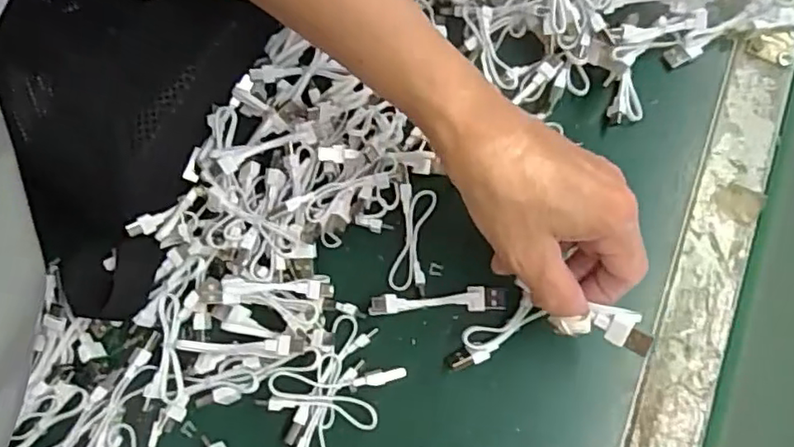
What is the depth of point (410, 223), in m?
0.372
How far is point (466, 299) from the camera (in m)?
0.357
